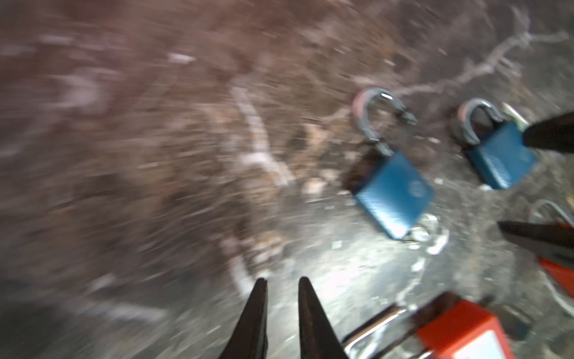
Question: Say whether the blue padlock seen at (503, 160) is left of the gripper. Yes or no?
Answer: No.

Question: How much should the hand move in the plane at right angles to the fingers to point right at the silver shackle seen at (477, 102)? (in millimetres)
Answer: 150 millimeters right / 64 millimeters up.

Question: How far do you have to raise or lower the gripper, in its own frame, to point straight at the blue padlock seen at (503, 160)? (in millimetres)
Answer: 31 millimeters up.

Question: how far ahead along the gripper direction is the silver shackle seen at (477, 102)
(in millimetres)
Answer: 94 millimeters.

Question: Estimate the camera's range to the blue padlock seen at (503, 160). (in millimetres)
Answer: 144 millimeters.

